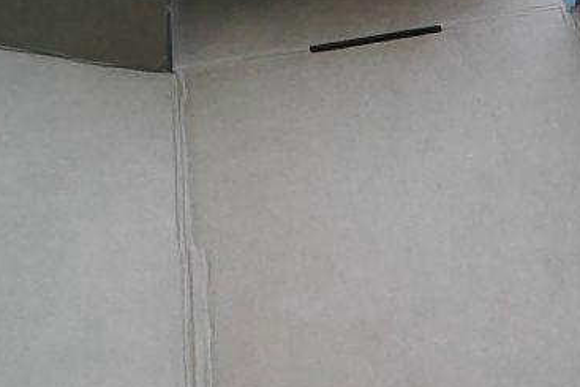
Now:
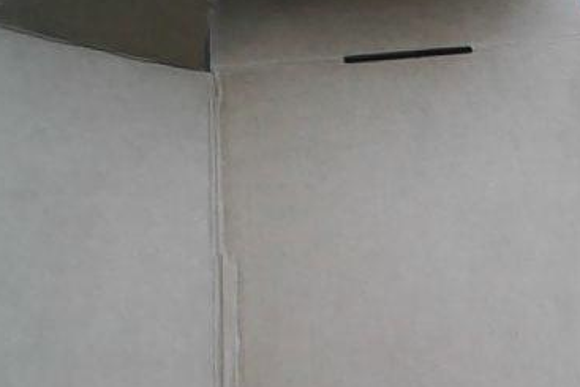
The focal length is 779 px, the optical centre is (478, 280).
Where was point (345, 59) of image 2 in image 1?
[311, 48]
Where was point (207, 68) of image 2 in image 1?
[170, 69]
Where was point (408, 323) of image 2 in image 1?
[389, 297]
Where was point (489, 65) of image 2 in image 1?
[460, 41]
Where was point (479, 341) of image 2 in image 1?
[466, 310]
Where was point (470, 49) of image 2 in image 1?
[439, 28]
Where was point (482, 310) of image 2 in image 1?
[467, 278]
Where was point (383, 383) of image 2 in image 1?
[365, 359]
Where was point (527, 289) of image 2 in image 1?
[513, 254]
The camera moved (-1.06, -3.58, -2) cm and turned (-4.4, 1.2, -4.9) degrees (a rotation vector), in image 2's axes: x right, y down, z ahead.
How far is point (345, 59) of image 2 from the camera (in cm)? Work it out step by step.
In image 1: (311, 48)
Lens distortion: small
With the camera's turn undone = (311, 48) rotated by (4.4, -1.2, 4.9) degrees = (313, -35)
Disparity in y = -35 − 59 = -94 px
Pixels from centre = -35 − 280 = -315 px
Depth = (focal length × move down − pixels from centre × move ahead) / disparity = (779 × (-3.58) − (-315) × (-2)) / (-94) = (-2788.82 − 630) / (-94) = -3418.82 / (-94) = 36.4 cm
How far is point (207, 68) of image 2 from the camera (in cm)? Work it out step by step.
In image 1: (170, 69)
Lens distortion: small
With the camera's turn undone = (170, 69) rotated by (4.4, -1.2, 4.9) degrees = (165, -26)
Disparity in y = -26 − 68 = -94 px
Pixels from centre = -26 − 280 = -306 px
Depth = (focal length × move down − pixels from centre × move ahead) / disparity = (779 × (-3.58) − (-306) × (-2)) / (-94) = (-2788.82 − 612) / (-94) = -3400.82 / (-94) = 36.2 cm
